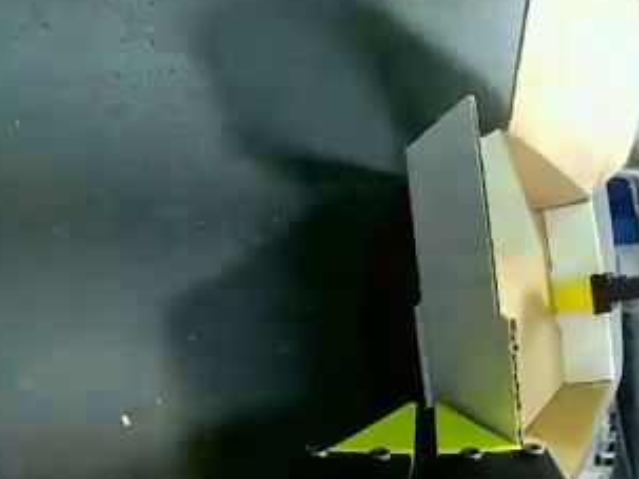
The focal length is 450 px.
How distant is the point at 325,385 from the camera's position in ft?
0.396

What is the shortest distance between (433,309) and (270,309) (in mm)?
42

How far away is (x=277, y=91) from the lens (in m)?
0.123

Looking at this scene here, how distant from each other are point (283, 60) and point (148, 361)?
91mm

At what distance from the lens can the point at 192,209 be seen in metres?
0.100

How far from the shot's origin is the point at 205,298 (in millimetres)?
99

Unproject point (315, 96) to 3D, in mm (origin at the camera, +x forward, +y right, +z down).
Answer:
(135, -3, -44)

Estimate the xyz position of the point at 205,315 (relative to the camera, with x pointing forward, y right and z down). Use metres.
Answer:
(0.098, -0.026, 0.017)

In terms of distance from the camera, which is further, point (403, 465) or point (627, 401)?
point (627, 401)

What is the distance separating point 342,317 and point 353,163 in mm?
50

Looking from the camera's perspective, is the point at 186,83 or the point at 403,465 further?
the point at 186,83

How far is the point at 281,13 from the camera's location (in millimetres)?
127

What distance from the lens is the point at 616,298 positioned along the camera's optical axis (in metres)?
0.242

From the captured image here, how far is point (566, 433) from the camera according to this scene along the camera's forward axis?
0.660 feet

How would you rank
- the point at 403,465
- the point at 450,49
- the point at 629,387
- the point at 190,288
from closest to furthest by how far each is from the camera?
the point at 403,465, the point at 190,288, the point at 450,49, the point at 629,387

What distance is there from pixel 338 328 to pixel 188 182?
2.34 inches

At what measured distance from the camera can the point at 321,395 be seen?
0.389ft

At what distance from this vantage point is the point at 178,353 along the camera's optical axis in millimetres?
92

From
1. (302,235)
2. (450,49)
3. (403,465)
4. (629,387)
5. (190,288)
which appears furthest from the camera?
(629,387)

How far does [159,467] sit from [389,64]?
0.519 feet

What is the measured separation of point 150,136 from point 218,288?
0.123 ft

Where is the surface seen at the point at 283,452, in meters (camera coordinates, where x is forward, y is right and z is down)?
(0.106, -0.012, 0.054)
